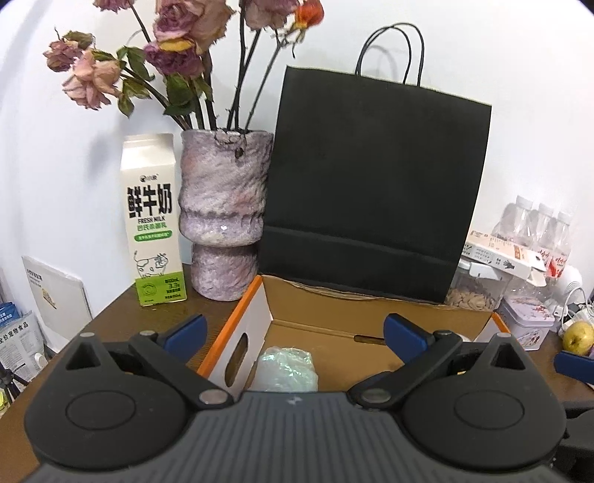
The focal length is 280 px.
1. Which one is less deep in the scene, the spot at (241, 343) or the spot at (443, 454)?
the spot at (443, 454)
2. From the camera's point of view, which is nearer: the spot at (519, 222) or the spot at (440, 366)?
the spot at (440, 366)
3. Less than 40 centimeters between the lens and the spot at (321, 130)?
yes
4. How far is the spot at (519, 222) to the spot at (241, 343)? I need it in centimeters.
46.6 centimeters
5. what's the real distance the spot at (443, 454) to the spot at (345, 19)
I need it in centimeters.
48.1 centimeters
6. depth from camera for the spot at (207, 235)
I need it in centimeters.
33.6 centimeters
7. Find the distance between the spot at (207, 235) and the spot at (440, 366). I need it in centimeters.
31.1 centimeters
